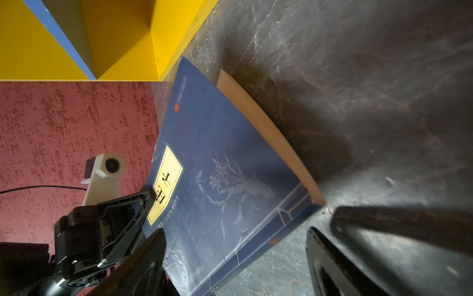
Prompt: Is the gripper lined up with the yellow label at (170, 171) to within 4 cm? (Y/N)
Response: N

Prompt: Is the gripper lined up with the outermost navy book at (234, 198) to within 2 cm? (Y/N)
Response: Y

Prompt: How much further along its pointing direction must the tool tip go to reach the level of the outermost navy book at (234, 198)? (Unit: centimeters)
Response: About 2.0 cm, forward only.

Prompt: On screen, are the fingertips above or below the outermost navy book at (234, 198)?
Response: In the frame, the fingertips are below the outermost navy book at (234, 198).

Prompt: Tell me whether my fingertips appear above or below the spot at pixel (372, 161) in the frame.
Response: The fingertips appear below the spot at pixel (372, 161) in the frame.

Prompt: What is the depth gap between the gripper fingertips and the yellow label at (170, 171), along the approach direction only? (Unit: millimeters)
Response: 80 mm along the approach axis.

